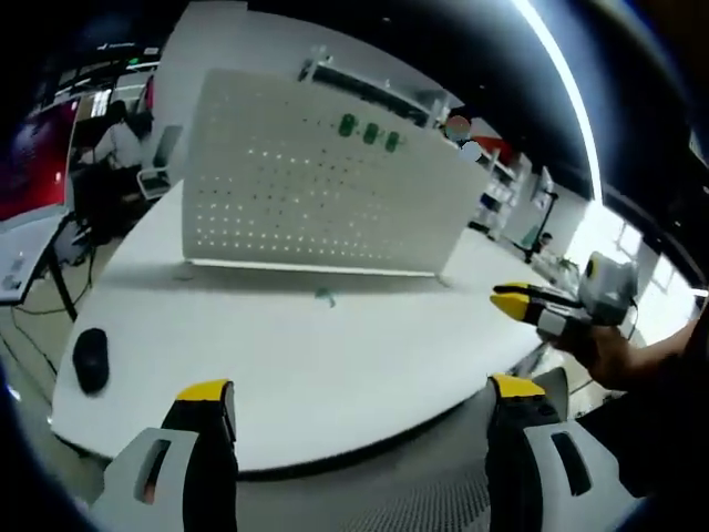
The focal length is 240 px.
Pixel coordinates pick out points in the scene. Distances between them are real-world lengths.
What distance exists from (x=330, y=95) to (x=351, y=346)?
1.406 ft

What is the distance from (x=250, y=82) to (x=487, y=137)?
4.414 meters

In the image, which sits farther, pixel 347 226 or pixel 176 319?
pixel 347 226

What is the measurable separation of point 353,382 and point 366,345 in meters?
0.083

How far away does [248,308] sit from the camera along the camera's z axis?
36.0 cm

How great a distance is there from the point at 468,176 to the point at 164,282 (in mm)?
743

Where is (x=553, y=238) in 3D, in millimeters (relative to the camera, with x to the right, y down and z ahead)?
(4326, -713, 3859)

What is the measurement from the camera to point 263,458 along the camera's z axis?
174 millimetres

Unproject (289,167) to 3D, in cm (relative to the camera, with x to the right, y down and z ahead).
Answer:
(-12.1, -18.2, 37.7)

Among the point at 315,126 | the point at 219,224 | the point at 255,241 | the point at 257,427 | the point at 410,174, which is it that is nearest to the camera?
the point at 257,427

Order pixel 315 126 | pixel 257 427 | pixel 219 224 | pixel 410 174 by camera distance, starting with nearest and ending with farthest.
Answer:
pixel 257 427
pixel 315 126
pixel 219 224
pixel 410 174

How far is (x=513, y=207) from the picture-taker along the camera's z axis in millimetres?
3935

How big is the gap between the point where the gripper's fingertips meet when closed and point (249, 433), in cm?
18.7

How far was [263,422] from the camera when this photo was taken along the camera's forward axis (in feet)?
0.695

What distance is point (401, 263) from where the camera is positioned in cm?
63.3

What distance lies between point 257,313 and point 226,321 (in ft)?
0.186

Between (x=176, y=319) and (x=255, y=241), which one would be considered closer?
(x=176, y=319)

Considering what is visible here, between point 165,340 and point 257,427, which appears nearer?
point 257,427

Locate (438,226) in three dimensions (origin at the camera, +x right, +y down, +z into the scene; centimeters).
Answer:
(21.8, -12.1, 61.1)

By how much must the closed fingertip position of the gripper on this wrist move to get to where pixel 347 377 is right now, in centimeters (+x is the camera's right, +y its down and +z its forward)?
(-1.3, 10.1, 18.9)

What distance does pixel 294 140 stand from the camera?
0.350m

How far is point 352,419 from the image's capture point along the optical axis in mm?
255

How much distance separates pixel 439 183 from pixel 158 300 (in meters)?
0.641

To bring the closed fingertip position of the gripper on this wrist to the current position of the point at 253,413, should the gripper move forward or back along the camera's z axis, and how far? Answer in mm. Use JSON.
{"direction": "forward", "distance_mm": 92}

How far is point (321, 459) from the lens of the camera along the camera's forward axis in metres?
0.197

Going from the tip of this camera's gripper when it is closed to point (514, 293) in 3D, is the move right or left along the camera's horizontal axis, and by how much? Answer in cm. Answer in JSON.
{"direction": "right", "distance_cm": 18.7}

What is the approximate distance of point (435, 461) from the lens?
224mm
